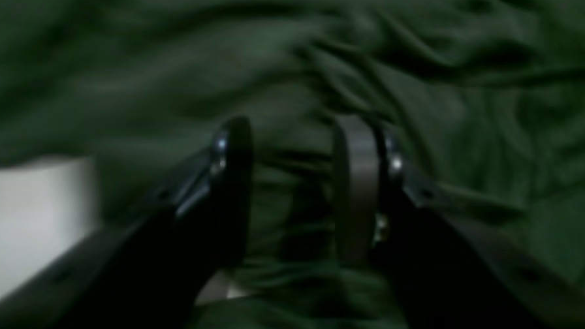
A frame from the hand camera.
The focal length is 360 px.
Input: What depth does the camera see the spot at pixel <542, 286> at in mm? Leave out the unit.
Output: 56
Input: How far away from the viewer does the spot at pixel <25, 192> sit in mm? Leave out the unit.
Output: 157
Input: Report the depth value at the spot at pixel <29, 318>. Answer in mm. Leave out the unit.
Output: 51
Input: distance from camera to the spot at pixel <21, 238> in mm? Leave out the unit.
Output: 157
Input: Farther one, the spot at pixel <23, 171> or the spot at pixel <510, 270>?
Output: spot at pixel <23, 171>
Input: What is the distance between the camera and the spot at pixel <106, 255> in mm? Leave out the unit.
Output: 64
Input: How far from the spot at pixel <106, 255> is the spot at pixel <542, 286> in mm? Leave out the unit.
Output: 73
